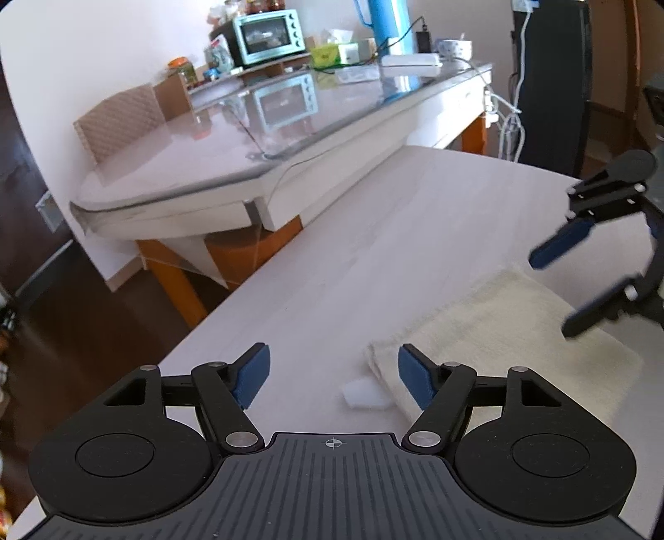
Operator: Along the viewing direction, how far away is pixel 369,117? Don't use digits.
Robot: three hundred thirty-five millimetres
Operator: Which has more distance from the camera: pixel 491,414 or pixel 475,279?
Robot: pixel 475,279
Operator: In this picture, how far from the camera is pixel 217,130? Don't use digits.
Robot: four hundred thirty-one millimetres
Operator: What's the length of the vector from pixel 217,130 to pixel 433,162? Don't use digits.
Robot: three hundred thirty-three millimetres
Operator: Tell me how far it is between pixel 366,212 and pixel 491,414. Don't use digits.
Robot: two hundred forty-six millimetres
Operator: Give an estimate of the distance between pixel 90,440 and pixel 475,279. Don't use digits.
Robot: two hundred fifty-seven millimetres
